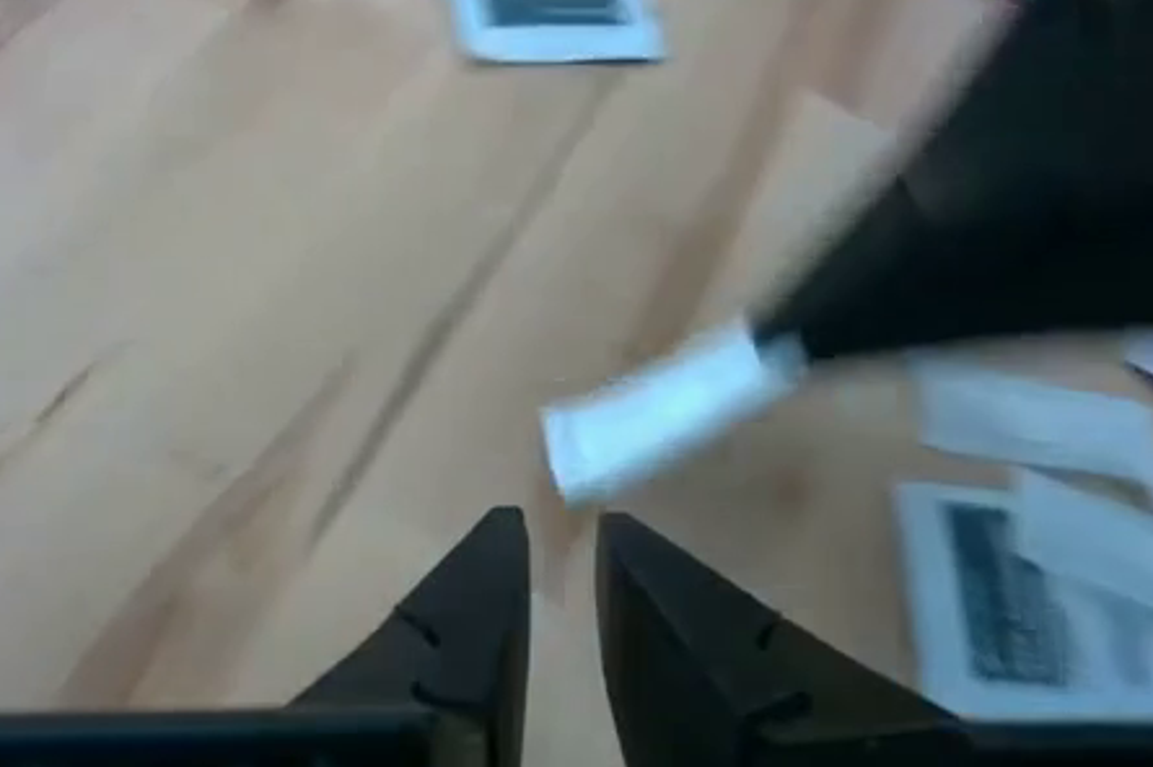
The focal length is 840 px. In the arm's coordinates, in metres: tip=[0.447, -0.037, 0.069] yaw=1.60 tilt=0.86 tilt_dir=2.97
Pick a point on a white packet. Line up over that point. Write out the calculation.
White packet: pixel (553, 6)
Going straight down, the gripper lands at: (480, 637)
Error right in the picture ≈ 0.018 m
Error up in the picture ≈ 0.169 m
Picture right, in the arm's axes = (cos(yaw), sin(yaw)) = (cos(1.60), sin(1.60)) = (-0.029, 1.000)
Picture up, in the arm's axes = (-sin(yaw), cos(yaw)) = (-1.000, -0.029)
Move = error right × picture right + error up × picture up = 0.018 × (-0.029, 1.000) + 0.169 × (-1.000, -0.029) = (-0.170, 0.013) m
Target = tip + move = (0.447, -0.037) + (-0.170, 0.013) = (0.277, -0.024) m
Distance to move = √((-0.170)² + 0.013²) = 0.170 m
Lined up to begin with (within 0.02 m)? 0.170 ≥ 0.02, so no
